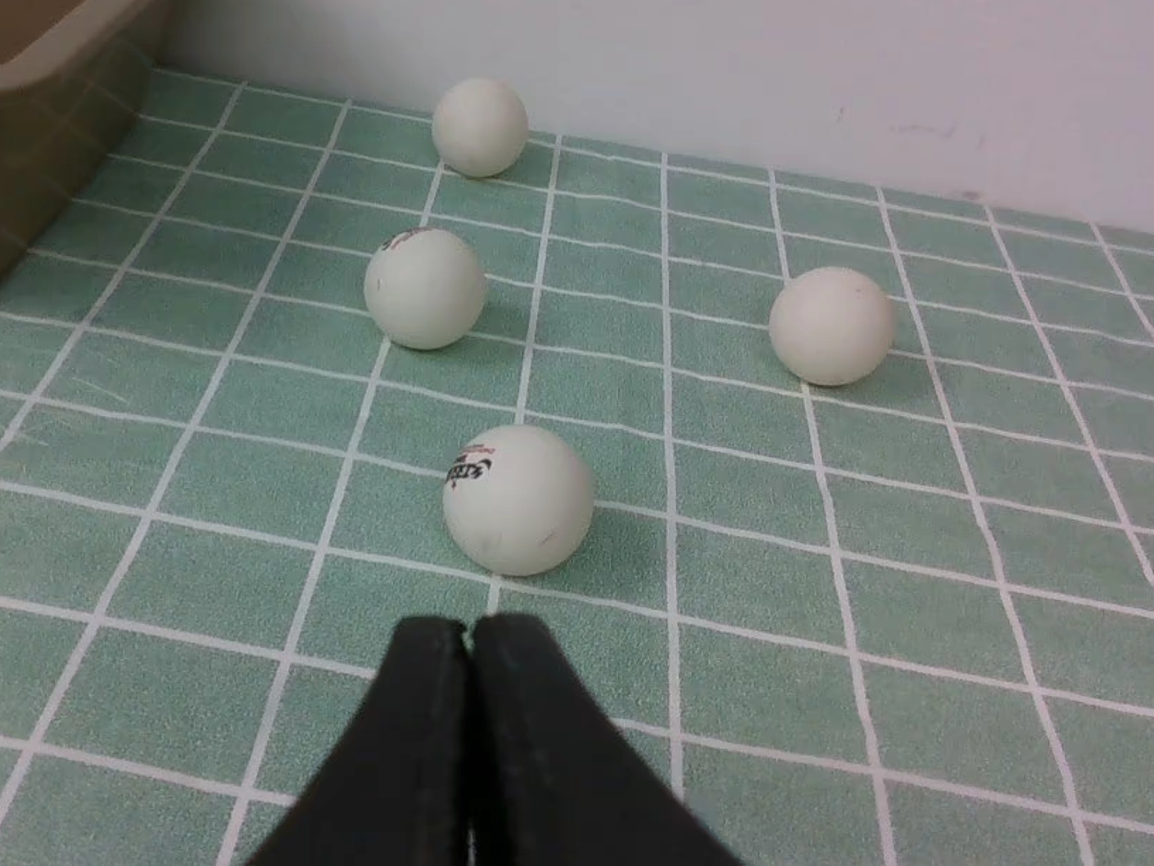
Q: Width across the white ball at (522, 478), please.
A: 40 mm
